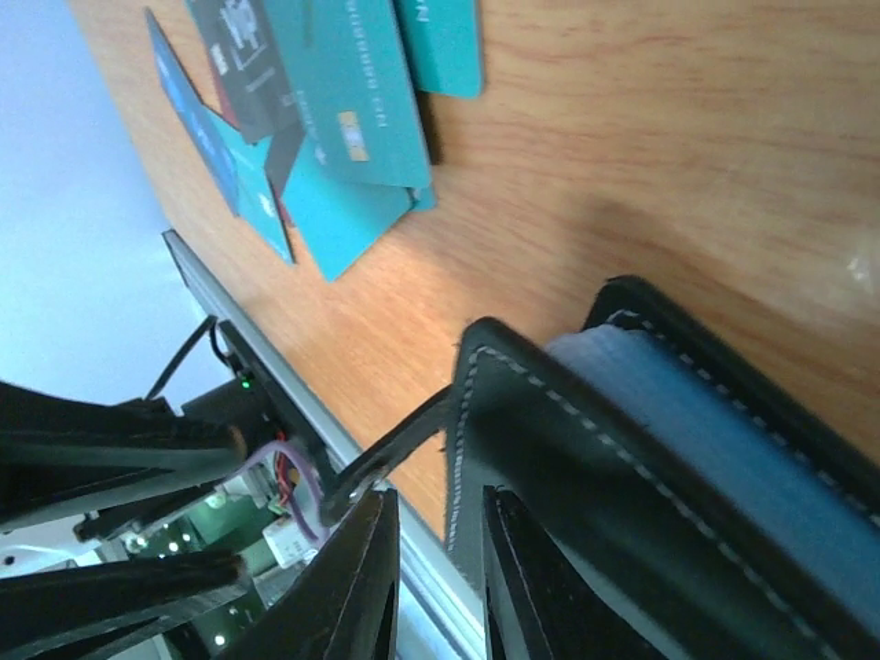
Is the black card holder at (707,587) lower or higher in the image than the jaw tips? In the image, the black card holder at (707,587) appears lower than the jaw tips.
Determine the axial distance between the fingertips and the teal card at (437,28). The teal card at (437,28) is 2.7 centimeters ahead.
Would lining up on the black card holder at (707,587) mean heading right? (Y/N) Y
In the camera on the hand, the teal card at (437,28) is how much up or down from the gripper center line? Around 7.7 centimeters up, I think.
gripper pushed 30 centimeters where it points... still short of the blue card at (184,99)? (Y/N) N
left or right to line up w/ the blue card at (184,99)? Left, that's it.
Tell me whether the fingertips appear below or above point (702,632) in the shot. The fingertips appear above point (702,632) in the shot.
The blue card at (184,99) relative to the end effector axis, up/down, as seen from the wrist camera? Looks like 5.8 centimeters up.
